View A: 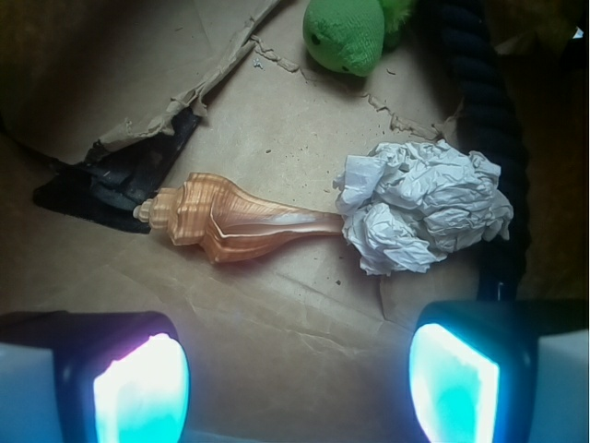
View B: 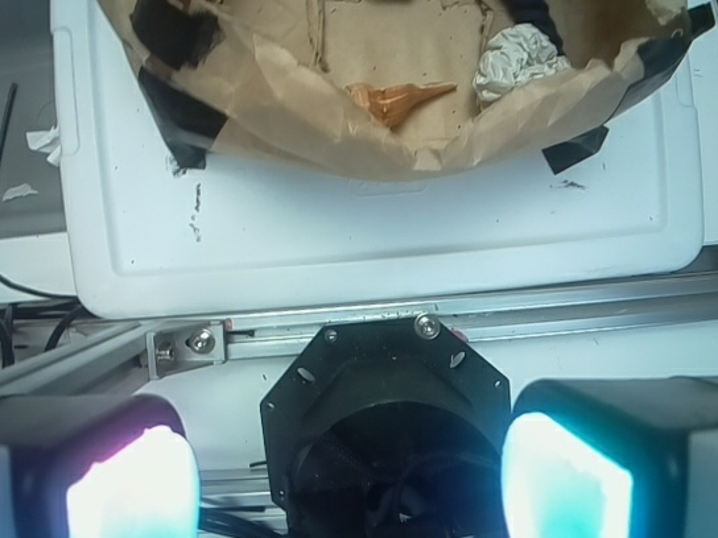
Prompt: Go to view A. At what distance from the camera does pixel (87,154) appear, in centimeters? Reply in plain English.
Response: 11.0cm.

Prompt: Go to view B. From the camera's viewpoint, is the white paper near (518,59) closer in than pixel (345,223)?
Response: yes

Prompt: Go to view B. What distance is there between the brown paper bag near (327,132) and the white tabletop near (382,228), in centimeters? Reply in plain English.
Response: About 13.1cm, straight-line.

